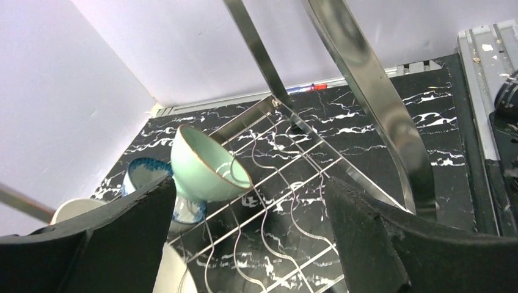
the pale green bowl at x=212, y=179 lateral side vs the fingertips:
Left.
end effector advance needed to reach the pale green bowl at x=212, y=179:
86 mm.
